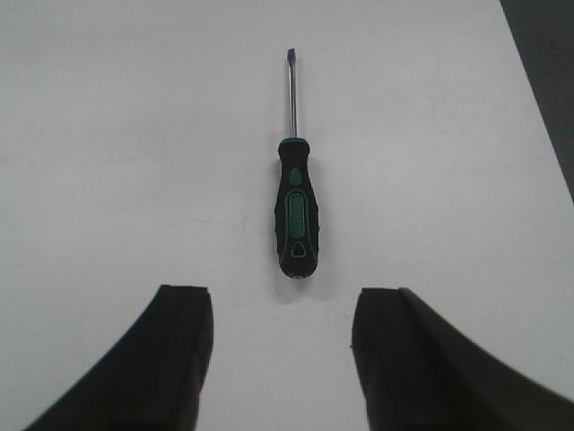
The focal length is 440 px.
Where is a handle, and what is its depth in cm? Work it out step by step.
Location: (296, 206)
Edges: (293, 137), (299, 277)
Span in pixels = √((299 - 293)² + (277 - 137)²) = 140 px
True span ≈ 10.7 cm
Depth = focal length × true span / span in pixels = 440 × 10.7 / 140 = 33.6 cm
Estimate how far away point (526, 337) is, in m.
0.30
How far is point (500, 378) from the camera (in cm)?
7.4
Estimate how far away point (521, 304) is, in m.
0.30
